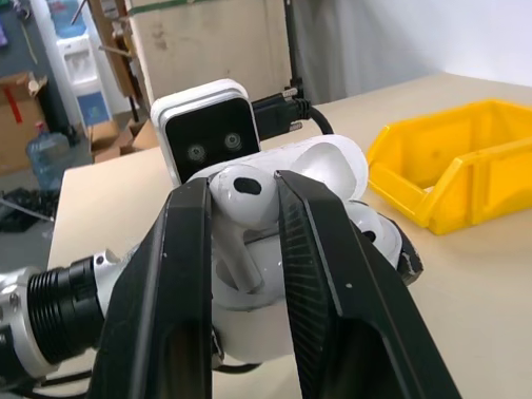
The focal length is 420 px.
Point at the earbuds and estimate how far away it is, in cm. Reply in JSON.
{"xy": [247, 188], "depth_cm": 9.6}
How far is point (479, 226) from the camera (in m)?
0.359
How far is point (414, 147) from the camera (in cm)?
44.6
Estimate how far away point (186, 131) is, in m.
0.180
